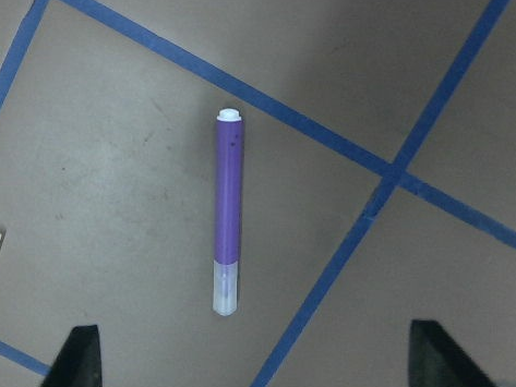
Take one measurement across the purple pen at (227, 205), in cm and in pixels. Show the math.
Physical size ≈ 13.7 cm
Edges: (225, 315), (230, 109)
Apparent size = √((230 − 225)² + (315 − 109)²) = 206 px
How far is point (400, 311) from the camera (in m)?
0.34
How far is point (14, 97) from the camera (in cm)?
32.0
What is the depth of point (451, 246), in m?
0.33
